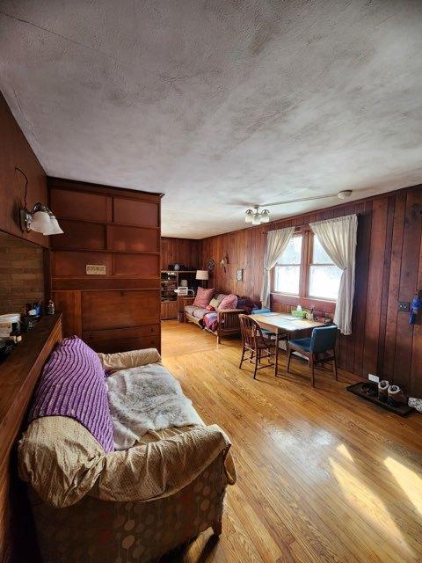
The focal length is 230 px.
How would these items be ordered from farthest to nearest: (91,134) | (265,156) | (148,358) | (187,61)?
(148,358), (265,156), (91,134), (187,61)

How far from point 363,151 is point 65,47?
2.00m

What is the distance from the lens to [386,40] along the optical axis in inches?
36.8

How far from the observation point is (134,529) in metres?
1.04

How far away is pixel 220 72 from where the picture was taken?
3.60ft

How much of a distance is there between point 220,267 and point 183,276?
1.43 meters

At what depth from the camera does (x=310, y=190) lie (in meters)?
2.77

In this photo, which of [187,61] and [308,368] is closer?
[187,61]

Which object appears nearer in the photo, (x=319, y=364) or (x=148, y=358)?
(x=148, y=358)

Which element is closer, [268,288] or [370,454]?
[370,454]

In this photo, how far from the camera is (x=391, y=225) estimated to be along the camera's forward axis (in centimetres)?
279

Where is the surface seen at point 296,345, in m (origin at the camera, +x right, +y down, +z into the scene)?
(1.18, 0.87, 3.20)

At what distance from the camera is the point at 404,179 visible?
7.91ft

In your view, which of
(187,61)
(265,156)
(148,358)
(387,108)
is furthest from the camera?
(148,358)

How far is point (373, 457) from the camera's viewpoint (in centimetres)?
187

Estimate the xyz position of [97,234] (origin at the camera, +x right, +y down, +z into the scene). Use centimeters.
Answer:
(-134, -55, 274)

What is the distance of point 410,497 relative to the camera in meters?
1.55

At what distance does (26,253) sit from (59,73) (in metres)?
1.77

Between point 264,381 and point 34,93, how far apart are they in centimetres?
341

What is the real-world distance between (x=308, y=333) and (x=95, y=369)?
2915 mm

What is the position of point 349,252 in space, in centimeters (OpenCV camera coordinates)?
(186, -40, 314)

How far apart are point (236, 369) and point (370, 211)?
9.22 ft

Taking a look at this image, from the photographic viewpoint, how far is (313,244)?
386cm
